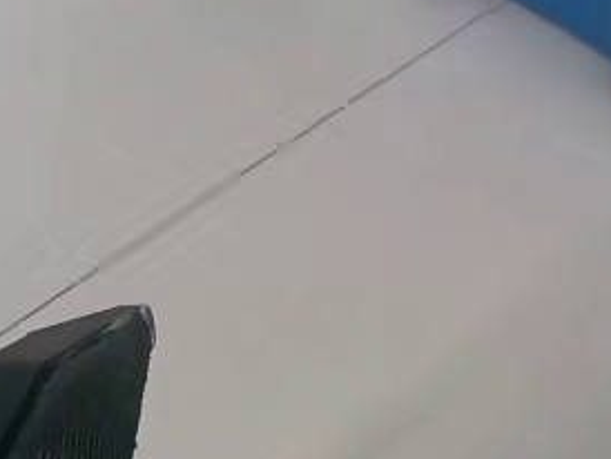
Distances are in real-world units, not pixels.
What is the Euclidean distance between the point at (x=246, y=154) and the point at (x=248, y=74)? No need to be exact.
About 41 millimeters.
Depth estimate for the point at (x=246, y=154), please. No need to be exact.
About 282 millimeters from the camera.
I want to know how far the point at (x=451, y=279) is from the camera. No need to be exact.
Maybe 225 millimeters.
I want to know how far the point at (x=248, y=74) is from the camera. No need to be exact.
I'd say 310 millimeters.
